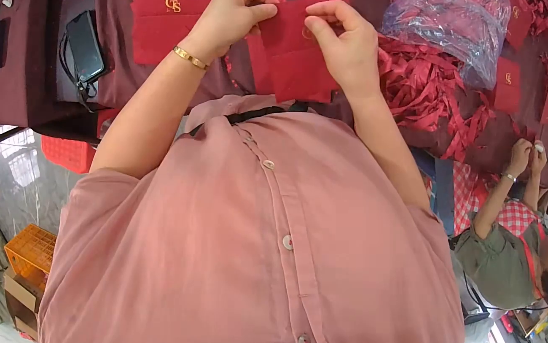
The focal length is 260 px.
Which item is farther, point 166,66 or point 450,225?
point 450,225

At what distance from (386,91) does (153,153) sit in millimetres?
431

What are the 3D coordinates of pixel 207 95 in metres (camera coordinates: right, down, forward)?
(-0.126, -0.147, 0.471)

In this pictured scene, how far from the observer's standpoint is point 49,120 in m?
0.491

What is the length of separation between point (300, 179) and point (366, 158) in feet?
0.360

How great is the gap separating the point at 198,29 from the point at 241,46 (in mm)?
228

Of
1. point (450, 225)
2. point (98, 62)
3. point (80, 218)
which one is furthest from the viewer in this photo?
point (450, 225)

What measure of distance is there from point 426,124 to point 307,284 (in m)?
0.472

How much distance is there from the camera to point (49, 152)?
822 mm

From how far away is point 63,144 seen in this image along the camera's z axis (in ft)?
2.638

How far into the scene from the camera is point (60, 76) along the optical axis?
42.5 centimetres

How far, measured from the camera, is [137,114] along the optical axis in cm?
24.7

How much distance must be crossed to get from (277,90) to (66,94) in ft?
1.653

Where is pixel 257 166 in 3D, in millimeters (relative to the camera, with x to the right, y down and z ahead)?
(-14, -4, 222)

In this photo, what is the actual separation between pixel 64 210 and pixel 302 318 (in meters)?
0.256

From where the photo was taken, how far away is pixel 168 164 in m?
0.236

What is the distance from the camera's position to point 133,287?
5.73 inches

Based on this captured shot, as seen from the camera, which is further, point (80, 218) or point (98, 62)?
point (98, 62)

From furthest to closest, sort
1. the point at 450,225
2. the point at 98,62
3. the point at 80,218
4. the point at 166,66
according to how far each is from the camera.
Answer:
the point at 450,225 → the point at 98,62 → the point at 166,66 → the point at 80,218

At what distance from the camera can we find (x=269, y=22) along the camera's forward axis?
293 millimetres

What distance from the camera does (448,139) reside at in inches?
20.82

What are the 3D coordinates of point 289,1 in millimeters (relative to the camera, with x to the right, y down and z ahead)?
(28, -223, 287)
